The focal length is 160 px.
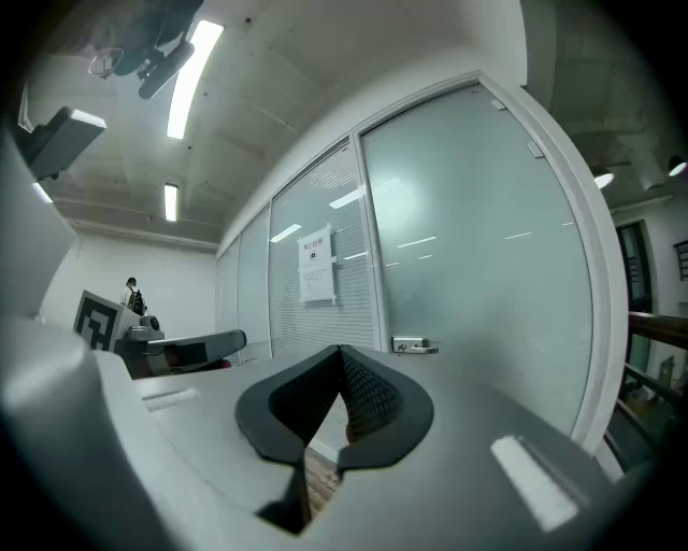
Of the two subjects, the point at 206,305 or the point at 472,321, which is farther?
the point at 206,305

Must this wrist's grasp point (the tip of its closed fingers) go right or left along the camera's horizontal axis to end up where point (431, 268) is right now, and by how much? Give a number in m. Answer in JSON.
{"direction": "right", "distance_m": 0.303}

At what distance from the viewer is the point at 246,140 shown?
5.203 feet

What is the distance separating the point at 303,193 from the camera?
1.02 m

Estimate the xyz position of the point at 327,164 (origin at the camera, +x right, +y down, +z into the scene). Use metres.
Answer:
(-0.113, -0.653, 0.891)

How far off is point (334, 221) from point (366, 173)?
28.1cm

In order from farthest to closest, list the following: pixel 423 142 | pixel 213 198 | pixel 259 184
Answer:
1. pixel 213 198
2. pixel 259 184
3. pixel 423 142

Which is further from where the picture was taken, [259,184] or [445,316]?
[259,184]

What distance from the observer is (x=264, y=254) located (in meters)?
1.33

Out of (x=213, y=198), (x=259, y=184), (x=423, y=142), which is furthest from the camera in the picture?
(x=213, y=198)

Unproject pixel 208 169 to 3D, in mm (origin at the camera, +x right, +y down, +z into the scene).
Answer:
(-2112, -1551, 1803)

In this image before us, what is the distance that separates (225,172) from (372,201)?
8.821 feet

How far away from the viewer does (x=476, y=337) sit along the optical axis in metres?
0.41

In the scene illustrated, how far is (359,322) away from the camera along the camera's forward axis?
0.67 meters

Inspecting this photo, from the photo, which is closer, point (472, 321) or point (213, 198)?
point (472, 321)

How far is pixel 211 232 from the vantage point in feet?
9.86

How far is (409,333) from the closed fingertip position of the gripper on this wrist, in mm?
538

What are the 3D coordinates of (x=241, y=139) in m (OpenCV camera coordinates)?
(-1.354, -1.703, 1.548)

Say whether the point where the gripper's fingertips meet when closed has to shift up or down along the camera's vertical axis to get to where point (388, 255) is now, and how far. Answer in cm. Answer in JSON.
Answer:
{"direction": "up", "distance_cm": 11.3}

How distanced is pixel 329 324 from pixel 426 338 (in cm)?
45.5

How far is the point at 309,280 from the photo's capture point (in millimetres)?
896

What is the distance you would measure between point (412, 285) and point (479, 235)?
28.4cm

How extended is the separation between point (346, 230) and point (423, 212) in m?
0.35

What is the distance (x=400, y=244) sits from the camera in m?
0.60

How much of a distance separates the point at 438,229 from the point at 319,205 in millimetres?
654

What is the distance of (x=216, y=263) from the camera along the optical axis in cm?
311.4

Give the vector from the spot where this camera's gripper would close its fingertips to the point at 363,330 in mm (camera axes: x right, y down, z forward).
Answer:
(83, 200, 549)
